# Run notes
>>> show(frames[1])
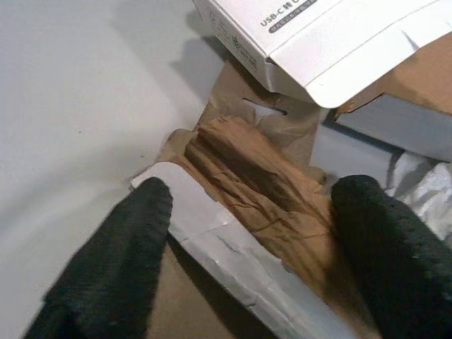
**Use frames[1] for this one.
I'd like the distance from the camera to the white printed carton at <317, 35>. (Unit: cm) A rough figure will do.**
about 10 cm

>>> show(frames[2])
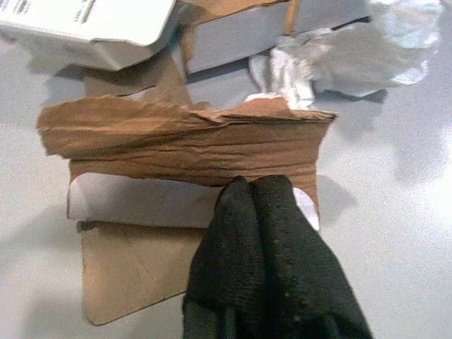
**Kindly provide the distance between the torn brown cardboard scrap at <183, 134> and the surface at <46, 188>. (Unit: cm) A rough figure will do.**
about 7 cm

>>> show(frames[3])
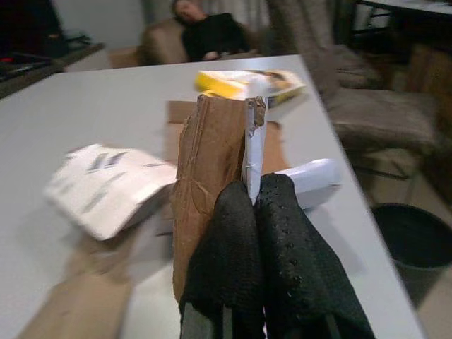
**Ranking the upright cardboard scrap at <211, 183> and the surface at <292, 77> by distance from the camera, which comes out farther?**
the surface at <292, 77>

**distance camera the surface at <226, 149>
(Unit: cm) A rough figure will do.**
about 11 cm

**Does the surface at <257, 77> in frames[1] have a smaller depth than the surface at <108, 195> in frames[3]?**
yes

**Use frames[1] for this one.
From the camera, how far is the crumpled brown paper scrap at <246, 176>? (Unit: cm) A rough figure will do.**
about 10 cm

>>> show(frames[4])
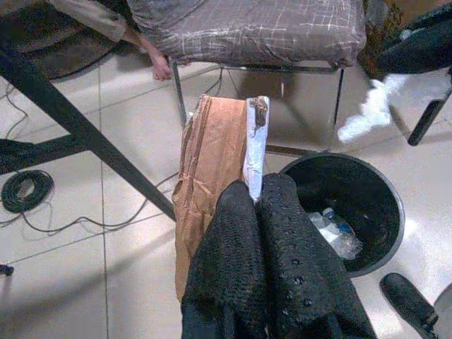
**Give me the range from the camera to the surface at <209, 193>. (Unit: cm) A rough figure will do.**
about 12 cm

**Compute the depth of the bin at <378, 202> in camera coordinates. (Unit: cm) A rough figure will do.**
about 57 cm

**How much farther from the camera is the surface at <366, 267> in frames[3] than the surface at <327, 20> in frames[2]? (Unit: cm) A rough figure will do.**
8 cm

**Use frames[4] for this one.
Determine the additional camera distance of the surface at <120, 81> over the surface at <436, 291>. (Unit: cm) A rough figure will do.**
about 52 cm

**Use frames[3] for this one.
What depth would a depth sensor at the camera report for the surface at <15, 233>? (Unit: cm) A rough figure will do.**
about 28 cm

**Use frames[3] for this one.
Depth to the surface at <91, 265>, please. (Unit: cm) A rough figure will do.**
about 23 cm

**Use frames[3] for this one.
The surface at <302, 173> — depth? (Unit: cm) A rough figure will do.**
about 19 cm

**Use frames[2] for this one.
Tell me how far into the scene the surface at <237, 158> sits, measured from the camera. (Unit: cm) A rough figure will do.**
about 10 cm

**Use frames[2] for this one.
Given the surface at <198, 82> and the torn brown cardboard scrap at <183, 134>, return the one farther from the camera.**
the surface at <198, 82>

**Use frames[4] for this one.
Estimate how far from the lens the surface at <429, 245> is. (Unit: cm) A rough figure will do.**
about 69 cm

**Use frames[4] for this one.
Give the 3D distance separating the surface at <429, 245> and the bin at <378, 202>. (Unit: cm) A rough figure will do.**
about 25 cm

